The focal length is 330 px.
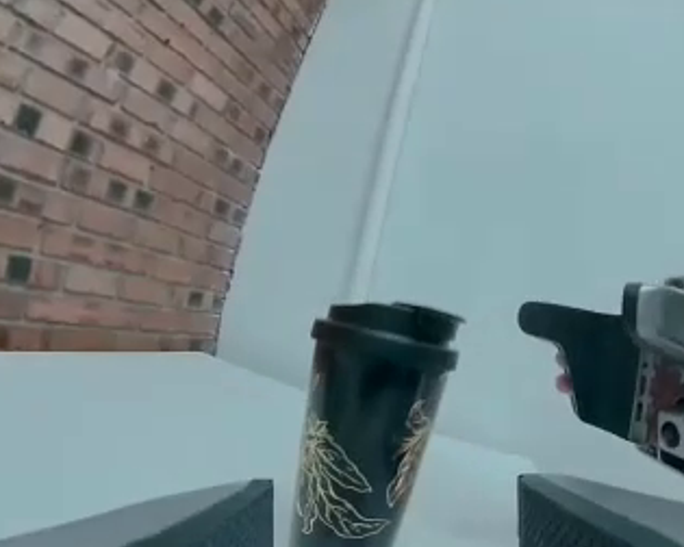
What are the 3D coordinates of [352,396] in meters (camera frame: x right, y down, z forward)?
(0.004, 0.059, 0.150)

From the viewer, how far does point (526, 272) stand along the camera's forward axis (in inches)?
22.11

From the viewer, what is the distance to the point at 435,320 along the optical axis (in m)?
0.156

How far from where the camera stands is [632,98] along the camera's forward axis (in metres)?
0.517

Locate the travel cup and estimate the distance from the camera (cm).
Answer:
[365, 472], 14.6 cm

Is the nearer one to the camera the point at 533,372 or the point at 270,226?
the point at 533,372

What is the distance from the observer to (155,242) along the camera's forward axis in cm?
69.3

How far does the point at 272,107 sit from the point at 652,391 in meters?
1.032

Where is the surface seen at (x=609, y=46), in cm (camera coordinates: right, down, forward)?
(60.1, -57.4, 55.9)

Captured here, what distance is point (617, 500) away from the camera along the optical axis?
1.92 inches

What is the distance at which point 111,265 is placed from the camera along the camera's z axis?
0.612 meters

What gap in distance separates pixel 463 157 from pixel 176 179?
62.9 cm

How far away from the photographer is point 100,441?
28.0 cm

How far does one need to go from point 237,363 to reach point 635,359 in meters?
0.828

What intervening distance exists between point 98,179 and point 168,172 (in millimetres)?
155

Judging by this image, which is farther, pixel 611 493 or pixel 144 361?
pixel 144 361

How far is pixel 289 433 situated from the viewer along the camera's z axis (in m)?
0.433

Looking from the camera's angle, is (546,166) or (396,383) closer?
(396,383)
